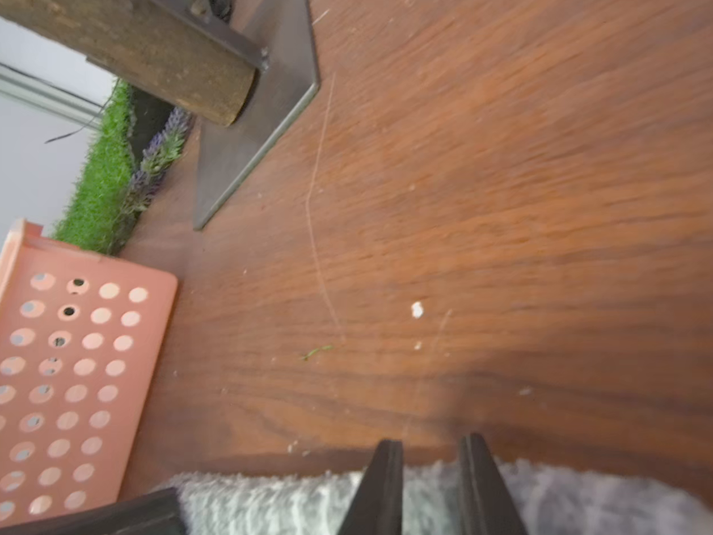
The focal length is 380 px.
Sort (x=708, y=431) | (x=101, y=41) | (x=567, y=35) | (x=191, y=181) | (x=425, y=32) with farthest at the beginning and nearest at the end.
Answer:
(x=191, y=181)
(x=101, y=41)
(x=425, y=32)
(x=567, y=35)
(x=708, y=431)

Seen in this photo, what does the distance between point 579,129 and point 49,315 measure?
29.8 cm

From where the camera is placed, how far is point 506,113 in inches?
4.41

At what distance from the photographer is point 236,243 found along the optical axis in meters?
0.242

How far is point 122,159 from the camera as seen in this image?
407 mm

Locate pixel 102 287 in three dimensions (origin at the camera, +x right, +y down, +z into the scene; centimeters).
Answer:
(-15.9, 1.1, 27.4)

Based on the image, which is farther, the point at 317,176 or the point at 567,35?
the point at 317,176

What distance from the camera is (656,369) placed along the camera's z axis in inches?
2.88

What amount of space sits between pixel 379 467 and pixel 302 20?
0.236 metres

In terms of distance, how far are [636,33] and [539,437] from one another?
100 millimetres

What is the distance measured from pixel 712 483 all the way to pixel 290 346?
0.147 m

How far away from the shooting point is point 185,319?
275 millimetres

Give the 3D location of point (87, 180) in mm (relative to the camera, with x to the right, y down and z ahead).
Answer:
(-374, -118, 599)

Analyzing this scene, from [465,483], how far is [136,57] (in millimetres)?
269

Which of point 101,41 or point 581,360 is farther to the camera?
point 101,41

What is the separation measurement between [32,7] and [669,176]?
0.288 m

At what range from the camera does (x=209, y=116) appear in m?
0.277

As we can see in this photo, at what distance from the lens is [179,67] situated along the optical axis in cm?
24.7

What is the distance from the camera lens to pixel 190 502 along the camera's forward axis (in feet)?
0.670

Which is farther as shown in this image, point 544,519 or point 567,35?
point 567,35

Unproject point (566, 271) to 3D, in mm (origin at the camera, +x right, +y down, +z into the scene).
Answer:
(54, 1, 90)

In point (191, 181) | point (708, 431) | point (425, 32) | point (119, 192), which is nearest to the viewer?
point (708, 431)

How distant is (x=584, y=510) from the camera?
74 millimetres
